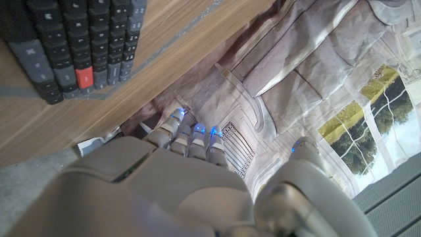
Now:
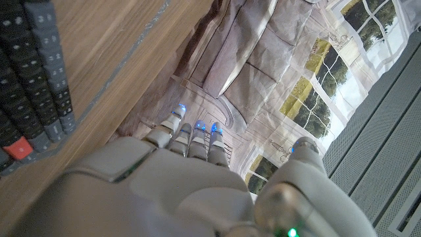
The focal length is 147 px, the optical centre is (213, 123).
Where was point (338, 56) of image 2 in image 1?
[404, 91]
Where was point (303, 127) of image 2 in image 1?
[340, 156]
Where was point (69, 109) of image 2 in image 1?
[131, 56]
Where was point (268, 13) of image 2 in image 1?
[332, 25]
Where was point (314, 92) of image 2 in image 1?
[364, 122]
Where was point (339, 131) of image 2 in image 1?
[381, 175]
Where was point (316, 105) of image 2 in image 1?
[362, 137]
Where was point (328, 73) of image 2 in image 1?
[386, 106]
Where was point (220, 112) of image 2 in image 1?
[253, 112]
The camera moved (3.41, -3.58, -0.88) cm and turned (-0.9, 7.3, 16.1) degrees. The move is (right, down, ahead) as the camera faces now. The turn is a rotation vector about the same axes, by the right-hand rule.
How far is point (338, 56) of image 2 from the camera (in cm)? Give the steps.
In image 1: (404, 91)
Lens distortion: small, but non-square pixels can throw off triangulation
Depth by eye ~ 62.3 cm
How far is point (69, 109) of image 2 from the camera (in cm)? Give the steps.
In image 1: (131, 56)
Lens distortion: small, but non-square pixels can throw off triangulation
Depth by eye ~ 20.7 cm
